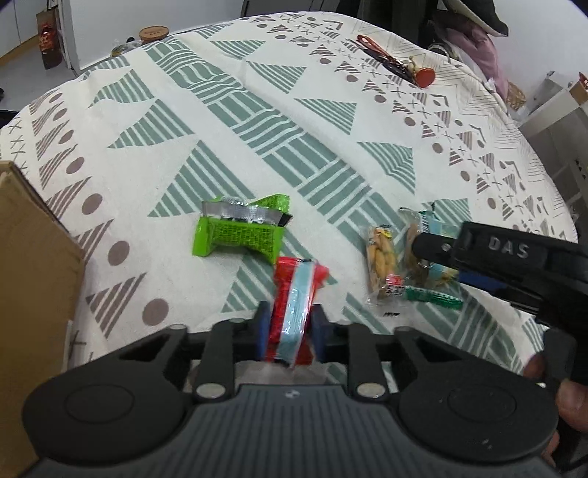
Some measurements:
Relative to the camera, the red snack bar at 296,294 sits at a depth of 138 mm.
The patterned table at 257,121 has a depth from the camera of 228 mm.
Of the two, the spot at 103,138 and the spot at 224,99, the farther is the spot at 224,99.
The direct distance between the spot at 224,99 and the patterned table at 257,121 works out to 46 mm.
